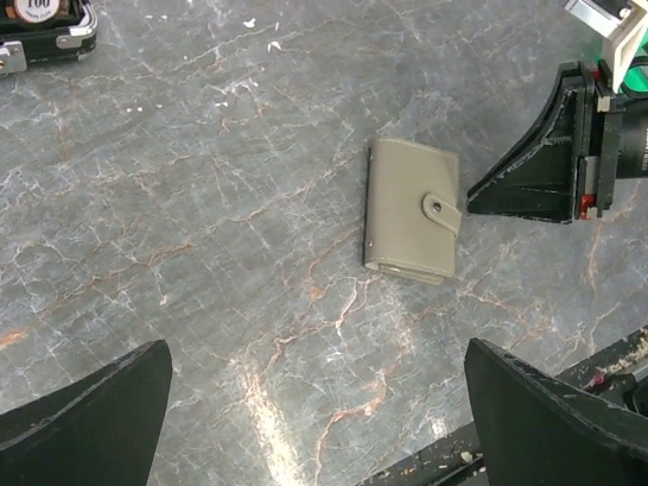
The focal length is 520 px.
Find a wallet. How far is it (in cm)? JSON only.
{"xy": [412, 210], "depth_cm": 41.0}
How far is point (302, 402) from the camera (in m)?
0.350
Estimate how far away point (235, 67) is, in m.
0.381
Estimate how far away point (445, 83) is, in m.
0.469
